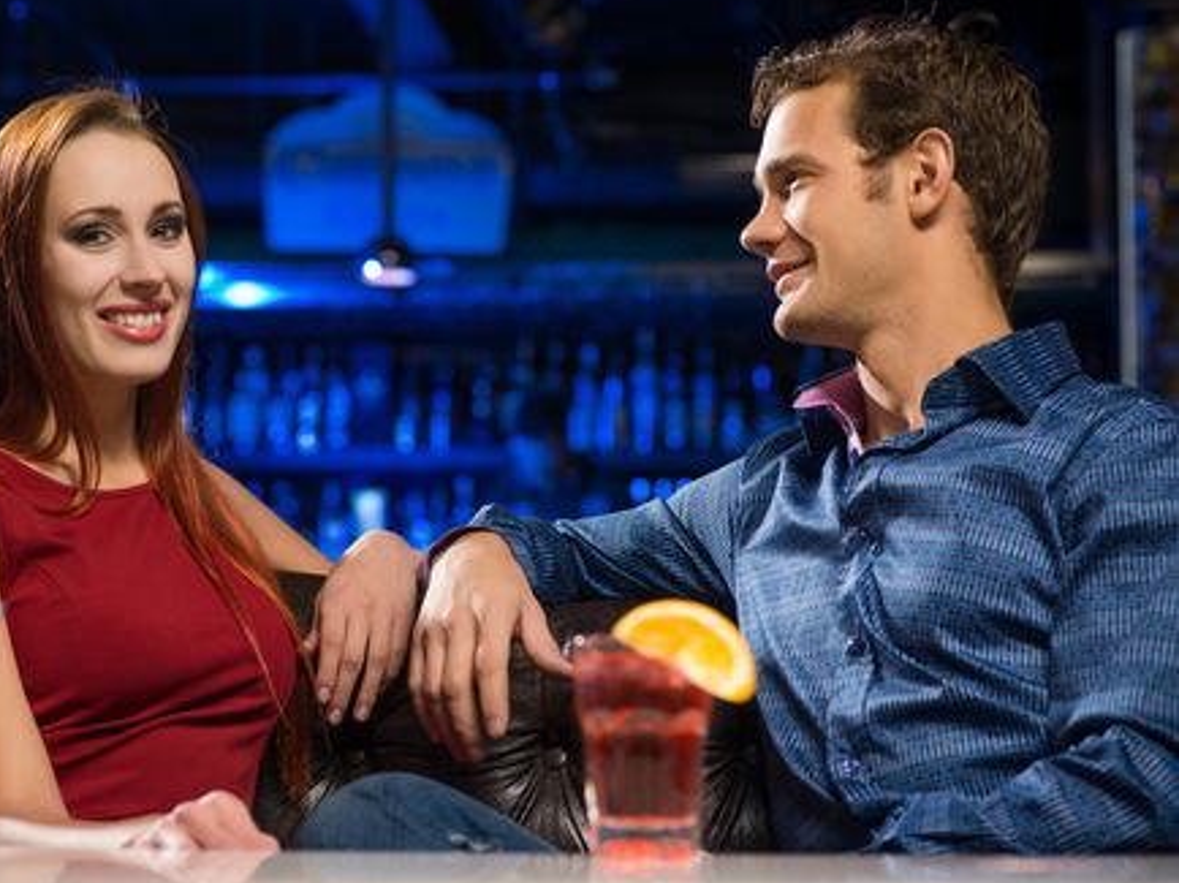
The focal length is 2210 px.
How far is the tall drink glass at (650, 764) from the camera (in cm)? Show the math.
Endpoints: (610, 636), (617, 863)
Real size ≈ 16.4 cm
Apparent size = √((617 - 610)² + (863 - 636)²) = 227 px
Distance from the camera = focal length × real size / apparent size = 2210 × 16.4 / 227 = 159.7 cm
